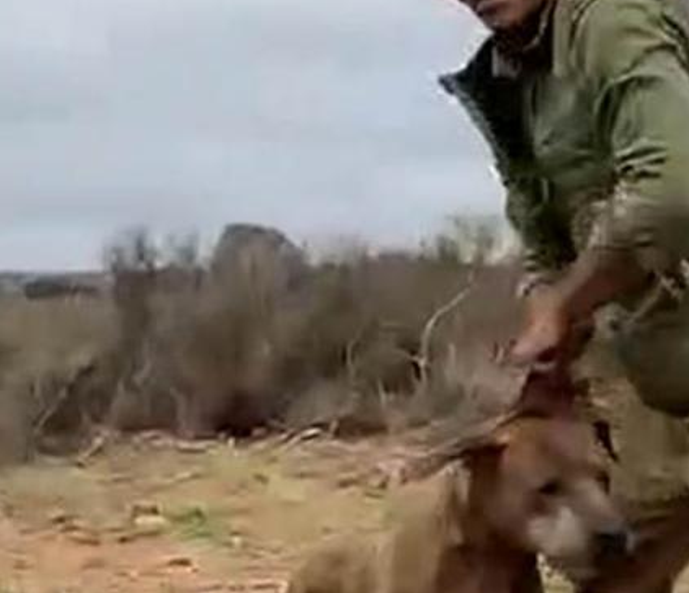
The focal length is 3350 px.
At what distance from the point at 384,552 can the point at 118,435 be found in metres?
15.1

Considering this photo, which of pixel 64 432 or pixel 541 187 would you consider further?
pixel 64 432

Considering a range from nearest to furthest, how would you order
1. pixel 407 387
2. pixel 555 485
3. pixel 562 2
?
pixel 562 2, pixel 555 485, pixel 407 387

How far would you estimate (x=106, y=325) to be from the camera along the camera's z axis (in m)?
27.0

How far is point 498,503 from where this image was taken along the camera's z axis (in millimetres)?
9104

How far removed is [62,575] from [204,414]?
273 inches

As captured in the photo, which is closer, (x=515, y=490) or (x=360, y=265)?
(x=515, y=490)

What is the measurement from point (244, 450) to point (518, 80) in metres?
15.8

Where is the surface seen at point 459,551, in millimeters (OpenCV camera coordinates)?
(316, 699, 9200)

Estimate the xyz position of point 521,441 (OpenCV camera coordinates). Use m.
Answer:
(0.47, 0.39, 8.96)

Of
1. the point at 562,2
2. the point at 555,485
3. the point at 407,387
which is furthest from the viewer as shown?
the point at 407,387

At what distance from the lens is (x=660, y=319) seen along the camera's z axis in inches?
302

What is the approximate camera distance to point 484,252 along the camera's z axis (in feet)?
86.7

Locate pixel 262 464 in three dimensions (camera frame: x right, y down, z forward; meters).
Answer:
(-0.55, 1.12, 22.43)

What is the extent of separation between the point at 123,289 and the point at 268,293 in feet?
5.20

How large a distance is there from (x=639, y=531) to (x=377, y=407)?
16.0 m

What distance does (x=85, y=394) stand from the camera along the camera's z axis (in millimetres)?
25568

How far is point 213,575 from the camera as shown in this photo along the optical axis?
1782cm

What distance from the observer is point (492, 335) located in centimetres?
2272

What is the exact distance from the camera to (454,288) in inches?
1000

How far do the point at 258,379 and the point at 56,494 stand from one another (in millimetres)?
4118

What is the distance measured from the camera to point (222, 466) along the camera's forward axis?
73.2 feet
